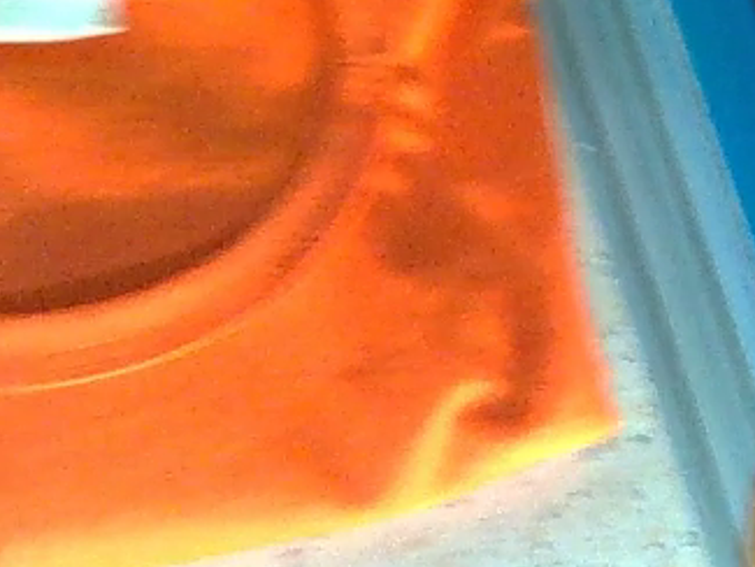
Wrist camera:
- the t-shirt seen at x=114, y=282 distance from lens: 0.188 m.
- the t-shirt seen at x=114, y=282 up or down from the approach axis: Down.
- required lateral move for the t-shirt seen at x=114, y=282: Left.
